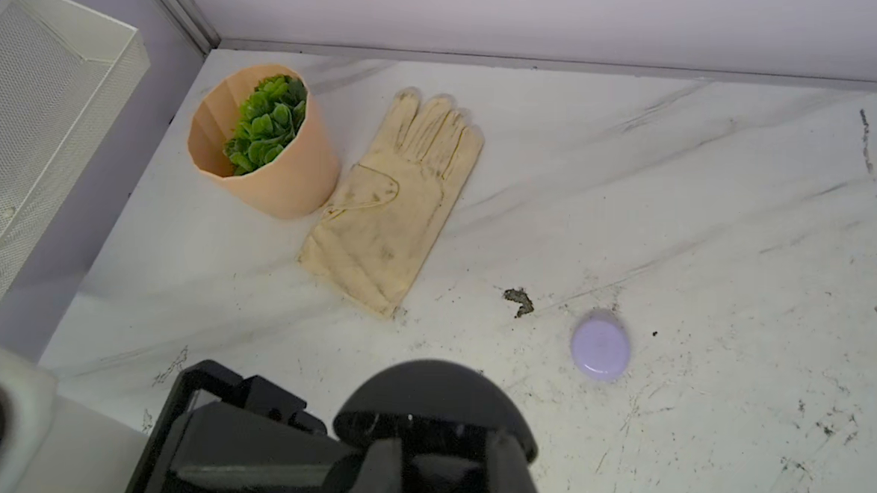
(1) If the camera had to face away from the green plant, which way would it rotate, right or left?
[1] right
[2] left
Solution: 1
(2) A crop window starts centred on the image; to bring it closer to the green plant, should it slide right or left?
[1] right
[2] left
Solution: 2
